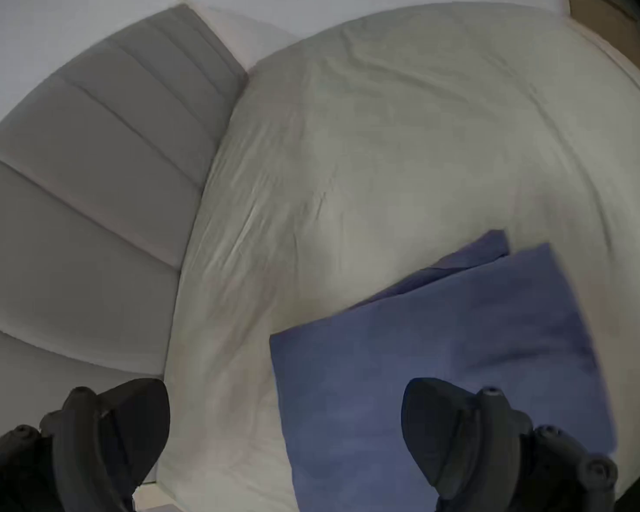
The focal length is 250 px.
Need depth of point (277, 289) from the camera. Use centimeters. 25.2 centimeters from the camera.
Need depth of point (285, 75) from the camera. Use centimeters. 51.5 centimeters from the camera.
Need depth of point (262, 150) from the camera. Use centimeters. 38.3 centimeters from the camera.
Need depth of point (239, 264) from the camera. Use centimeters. 29.0 centimeters from the camera.
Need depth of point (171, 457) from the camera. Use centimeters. 20.6 centimeters from the camera.
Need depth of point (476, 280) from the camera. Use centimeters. 17.0 centimeters from the camera.
